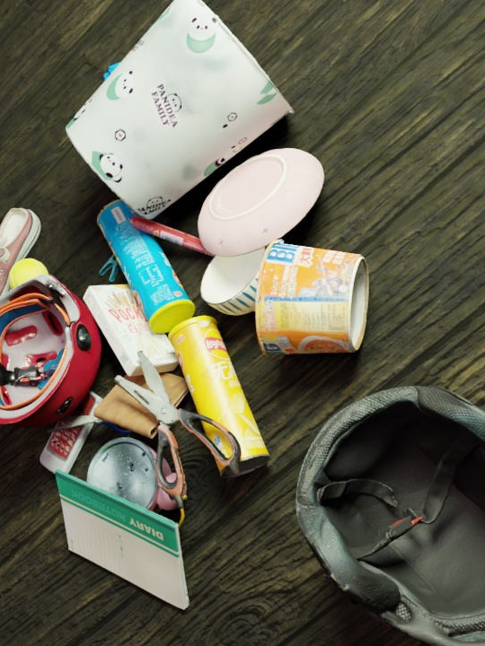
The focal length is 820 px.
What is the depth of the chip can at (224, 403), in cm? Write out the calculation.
Edges: (188, 318), (250, 472)
True span across the line of sight ~ 22.3 cm
Apparent span = sqrt((250 - 188)**2 + (472 - 318)**2) = 166 px
Distance from the camera = focal length * true span / apparent span = 820 * 22.3 / 166 = 110.2 cm
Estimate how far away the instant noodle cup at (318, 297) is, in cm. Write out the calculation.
Edges: (309, 246), (309, 354)
True span across the line of sight ~ 13.5 cm
Apparent span = 354 - 246 = 108 px
Distance from the camera = focal length * true span / apparent span = 820 * 13.5 / 108 = 102.5 cm
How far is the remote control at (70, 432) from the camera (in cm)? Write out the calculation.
Edges: (94, 392), (49, 470)
True span across the line of sight ~ 13.8 cm
Apparent span = sqrt((94 - 49)**2 + (470 - 392)**2) = 90 px
Distance from the camera = focal length * true span / apparent span = 820 * 13.8 / 90 = 125.7 cm
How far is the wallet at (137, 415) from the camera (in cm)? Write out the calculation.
Edges: (93, 414), (185, 381)
True span across the line of sight ~ 13.8 cm
Apparent span = sqrt((185 - 93)**2 + (414 - 381)**2) = 98 px
Distance from the camera = focal length * true span / apparent span = 820 * 13.8 / 98 = 115.5 cm
